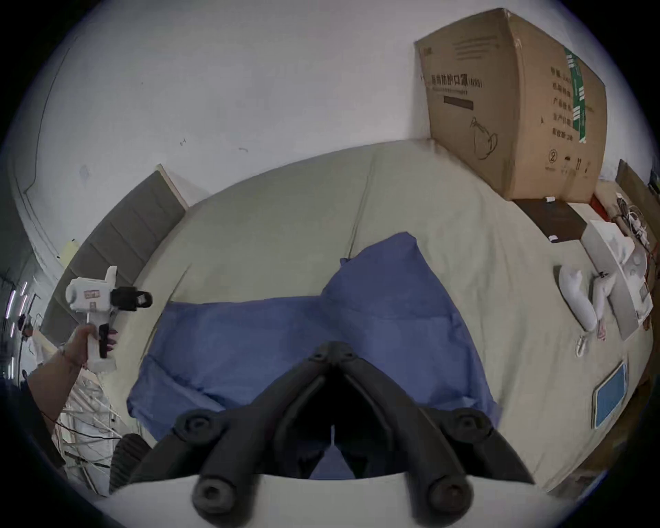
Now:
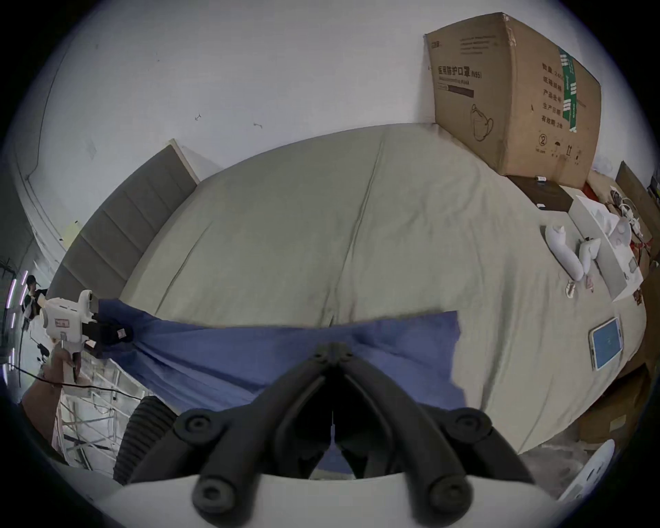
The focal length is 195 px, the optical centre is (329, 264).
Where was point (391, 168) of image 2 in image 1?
[382, 201]
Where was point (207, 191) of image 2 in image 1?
[196, 218]
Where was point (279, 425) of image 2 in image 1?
on the gripper
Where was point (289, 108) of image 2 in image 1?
[275, 129]
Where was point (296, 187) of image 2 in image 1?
[277, 226]
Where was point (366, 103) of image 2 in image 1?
[356, 121]
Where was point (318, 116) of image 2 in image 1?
[305, 137]
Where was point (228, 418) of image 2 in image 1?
on the gripper
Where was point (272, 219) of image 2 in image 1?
[249, 268]
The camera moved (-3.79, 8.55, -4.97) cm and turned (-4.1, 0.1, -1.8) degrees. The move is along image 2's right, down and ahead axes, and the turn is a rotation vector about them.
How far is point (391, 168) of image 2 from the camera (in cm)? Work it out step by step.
Same point in image 1: (382, 201)
Lens distortion: too large to triangulate
Estimated depth ≈ 48.0 cm
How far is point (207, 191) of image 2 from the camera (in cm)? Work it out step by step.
Same point in image 1: (196, 218)
Lens distortion: too large to triangulate
Estimated depth ≈ 83.0 cm
